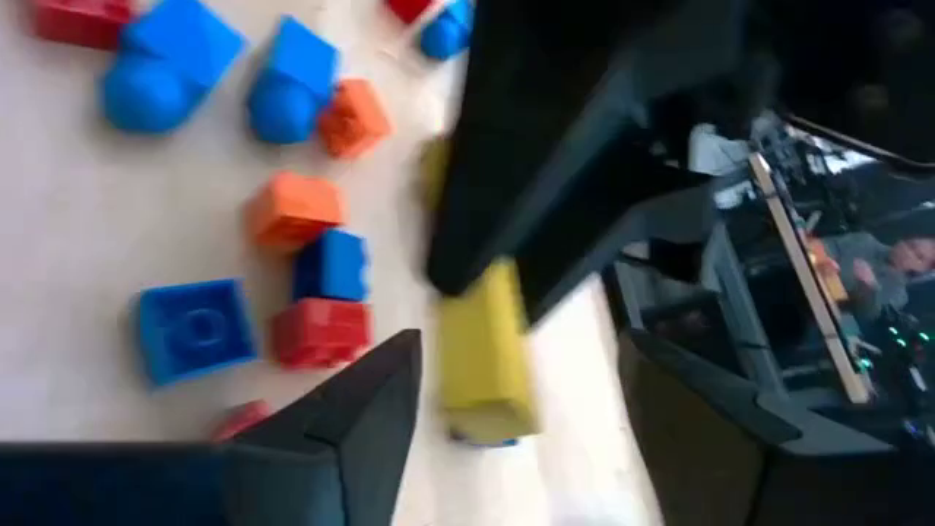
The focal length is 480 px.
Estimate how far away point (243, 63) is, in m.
0.243
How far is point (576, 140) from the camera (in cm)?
9.1
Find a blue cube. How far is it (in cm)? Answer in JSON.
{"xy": [196, 338], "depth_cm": 16.5}
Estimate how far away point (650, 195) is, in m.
0.128
